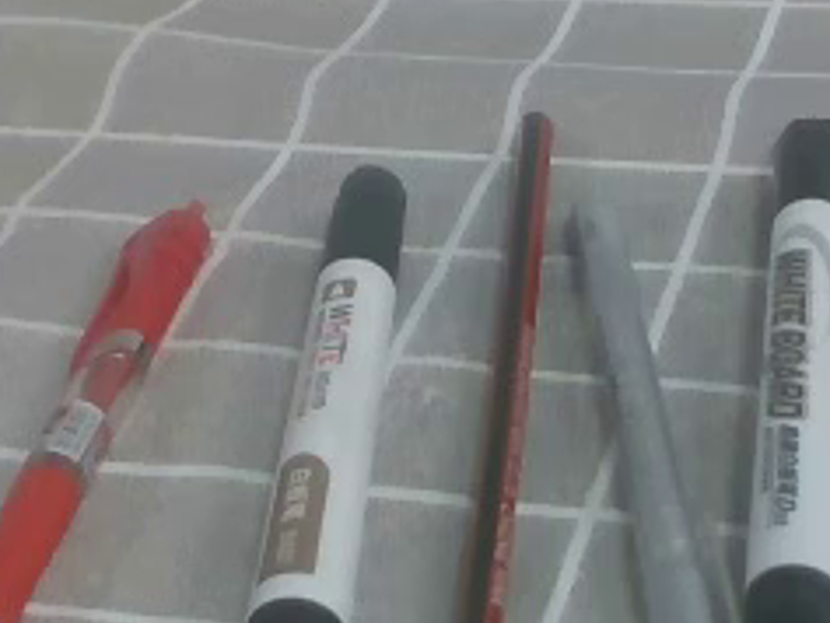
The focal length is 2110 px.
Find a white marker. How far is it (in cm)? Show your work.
Location: (316, 516)
Endpoints: (289, 423), (375, 435)
Size in the image = √((375 - 289)² + (435 - 423)²) = 87 px
True size ≈ 1.5 cm
Distance = focal length × true size / size in the image = 2110 × 1.5 / 87 = 36.4 cm
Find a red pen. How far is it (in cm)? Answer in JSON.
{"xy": [162, 260], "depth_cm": 42.2}
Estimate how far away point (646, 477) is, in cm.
35.8
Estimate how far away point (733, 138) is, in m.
0.453
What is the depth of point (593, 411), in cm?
38.2
